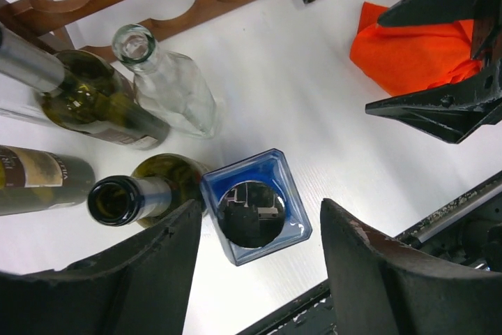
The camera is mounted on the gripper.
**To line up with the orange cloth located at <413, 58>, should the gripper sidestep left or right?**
right

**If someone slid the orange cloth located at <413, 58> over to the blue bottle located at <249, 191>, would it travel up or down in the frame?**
down

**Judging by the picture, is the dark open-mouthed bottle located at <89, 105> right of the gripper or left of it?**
left

